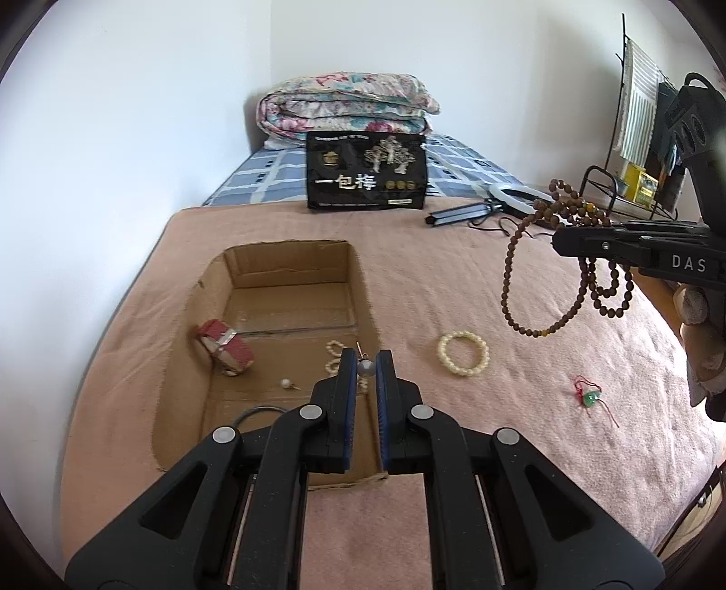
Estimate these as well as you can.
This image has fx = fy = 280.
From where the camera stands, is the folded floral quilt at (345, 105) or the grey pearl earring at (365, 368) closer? The grey pearl earring.
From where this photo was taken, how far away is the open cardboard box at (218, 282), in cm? Around 29.8cm.
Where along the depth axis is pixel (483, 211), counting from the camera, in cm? Around 52.8cm.
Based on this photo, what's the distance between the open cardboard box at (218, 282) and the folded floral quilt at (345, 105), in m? Around 0.960m.
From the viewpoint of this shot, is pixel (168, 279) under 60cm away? Yes.
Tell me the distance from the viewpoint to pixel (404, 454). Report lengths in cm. Around 6.7cm.
